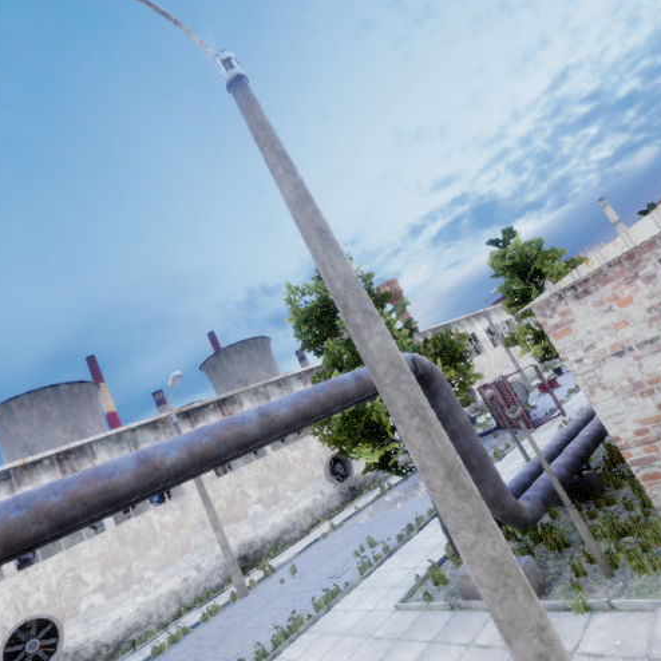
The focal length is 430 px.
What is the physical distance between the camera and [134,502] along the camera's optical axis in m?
6.21

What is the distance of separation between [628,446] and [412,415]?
7.37 m

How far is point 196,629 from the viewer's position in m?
17.6

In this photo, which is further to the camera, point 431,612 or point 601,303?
point 431,612

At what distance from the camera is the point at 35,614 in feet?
58.2

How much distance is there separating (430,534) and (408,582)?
3346 millimetres

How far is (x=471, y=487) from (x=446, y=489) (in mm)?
255

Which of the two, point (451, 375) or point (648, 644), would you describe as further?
point (451, 375)

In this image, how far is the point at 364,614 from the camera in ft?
36.2

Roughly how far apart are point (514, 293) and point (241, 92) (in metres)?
19.7

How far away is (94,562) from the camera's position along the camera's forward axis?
20.2 m

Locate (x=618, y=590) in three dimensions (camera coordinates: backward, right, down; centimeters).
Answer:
(-710, 487, 441)

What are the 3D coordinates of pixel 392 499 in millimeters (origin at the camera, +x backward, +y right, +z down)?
(-23635, 3479, 9476)

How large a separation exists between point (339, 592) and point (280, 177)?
42.4 ft

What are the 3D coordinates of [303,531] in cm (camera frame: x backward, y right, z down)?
(-2590, -167, 1235)

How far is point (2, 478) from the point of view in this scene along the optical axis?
19.8 m

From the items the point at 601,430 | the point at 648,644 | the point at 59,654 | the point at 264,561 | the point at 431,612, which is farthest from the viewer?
the point at 264,561

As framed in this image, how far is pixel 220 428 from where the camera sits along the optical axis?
6.22 m

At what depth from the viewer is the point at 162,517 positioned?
22.6 metres

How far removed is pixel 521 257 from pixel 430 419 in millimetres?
21271

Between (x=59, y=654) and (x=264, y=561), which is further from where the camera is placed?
(x=264, y=561)

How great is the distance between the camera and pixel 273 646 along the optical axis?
11.6 meters

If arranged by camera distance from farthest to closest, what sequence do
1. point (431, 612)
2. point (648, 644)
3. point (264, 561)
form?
point (264, 561) > point (431, 612) > point (648, 644)
